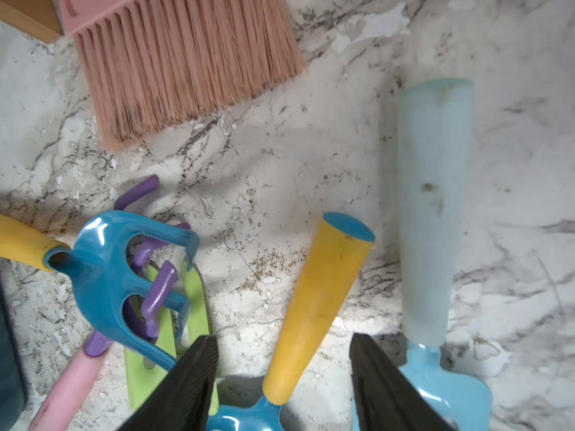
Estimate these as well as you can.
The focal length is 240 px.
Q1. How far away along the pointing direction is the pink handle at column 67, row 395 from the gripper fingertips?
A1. Close to 3.6 cm.

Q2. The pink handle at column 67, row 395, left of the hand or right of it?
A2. Pretty sure it's left.

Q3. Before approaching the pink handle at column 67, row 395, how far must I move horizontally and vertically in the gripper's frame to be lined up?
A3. The gripper should go 15.0 cm left and 9.7 cm down.

